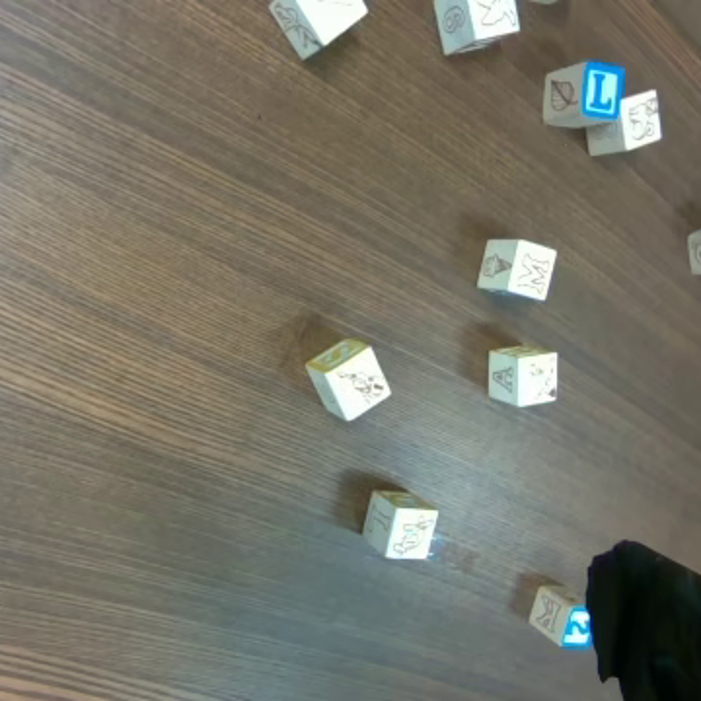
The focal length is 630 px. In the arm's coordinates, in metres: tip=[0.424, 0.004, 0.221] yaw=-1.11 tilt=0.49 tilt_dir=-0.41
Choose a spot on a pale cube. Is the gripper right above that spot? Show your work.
Pale cube: at (400, 524)
Where the gripper would land: (115, 355)
Error right in the image ~ 0.149 m
Error up in the image ~ -0.101 m
Image right, in the arm's axes = (cos(yaw), sin(yaw)) = (cos(-1.11), sin(-1.11)) = (0.445, -0.896)
Image up, in the arm's axes = (-sin(yaw), cos(yaw)) = (0.896, 0.445)
Move = error right * image right + error up * image up = 0.149 * (0.445, -0.896) + (-0.101) * (0.896, 0.445) = (-0.024, -0.178) m
Goal = tip + move = (0.424, 0.004) + (-0.024, -0.178) = (0.400, -0.174) m
Length of the move = sqrt((-0.024)**2 + (-0.178)**2) = 0.180 m
Lined up (within 0.02 m)? 0.180 >= 0.02, so no
